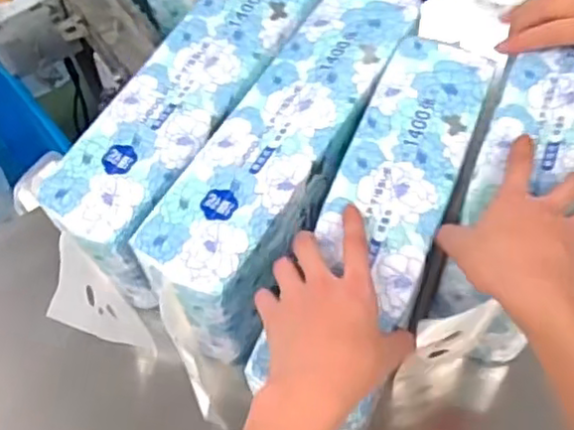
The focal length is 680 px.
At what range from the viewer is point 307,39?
2.006 ft

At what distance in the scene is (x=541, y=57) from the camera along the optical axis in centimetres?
59.2

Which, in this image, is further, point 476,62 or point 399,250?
point 476,62

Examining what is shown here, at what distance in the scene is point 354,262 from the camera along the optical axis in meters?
0.470

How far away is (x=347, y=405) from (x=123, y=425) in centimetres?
37.3

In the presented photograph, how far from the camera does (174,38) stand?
0.601 metres

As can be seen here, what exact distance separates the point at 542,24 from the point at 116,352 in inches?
20.09

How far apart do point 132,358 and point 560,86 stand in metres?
0.482

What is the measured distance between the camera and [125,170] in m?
0.549

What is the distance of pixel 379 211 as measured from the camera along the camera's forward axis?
52.2 centimetres

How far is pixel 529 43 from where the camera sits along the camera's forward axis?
0.599 m

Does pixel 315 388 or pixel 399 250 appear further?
pixel 399 250

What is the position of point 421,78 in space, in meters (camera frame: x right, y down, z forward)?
(0.115, -0.117, 0.582)

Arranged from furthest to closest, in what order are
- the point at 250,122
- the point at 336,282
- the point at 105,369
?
the point at 105,369 > the point at 250,122 > the point at 336,282

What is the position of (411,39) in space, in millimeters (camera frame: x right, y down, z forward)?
(110, -155, 601)

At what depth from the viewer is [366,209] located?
0.523 m

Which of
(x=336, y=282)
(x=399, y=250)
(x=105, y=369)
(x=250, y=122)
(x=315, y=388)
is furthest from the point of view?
(x=105, y=369)

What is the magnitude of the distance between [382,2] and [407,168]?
0.594 ft

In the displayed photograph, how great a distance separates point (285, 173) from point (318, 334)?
0.534 ft

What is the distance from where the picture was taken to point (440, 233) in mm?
512

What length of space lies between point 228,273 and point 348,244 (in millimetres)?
91

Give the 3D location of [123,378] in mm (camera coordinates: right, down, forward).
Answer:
(-168, 168, 689)
